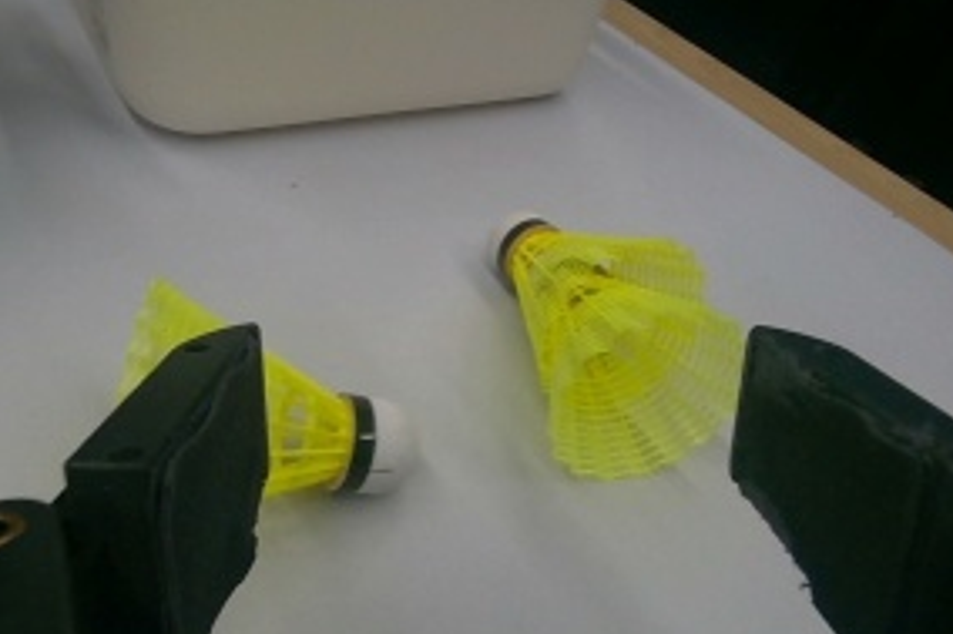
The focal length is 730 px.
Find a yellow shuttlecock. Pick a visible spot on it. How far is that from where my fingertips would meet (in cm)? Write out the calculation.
Where the fingertips would meet: at (495, 367), depth ~ 11.2 cm
Yellow shuttlecock: at (619, 384), depth ~ 24.6 cm
Forward = object depth - fingertip depth = 24.6 - 11.2 = 13.4 cm
Right of the fingertips ~ 5.2 cm
Down from the fingertips ~ 1.3 cm
Straight-line distance = sqrt(forward**2 + right**2 + down**2) = sqrt(13.4**2 + 5.2**2 + 1.3**2) = 14.4 cm
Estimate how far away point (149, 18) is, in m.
0.27
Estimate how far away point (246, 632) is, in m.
0.18
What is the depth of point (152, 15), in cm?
26.7
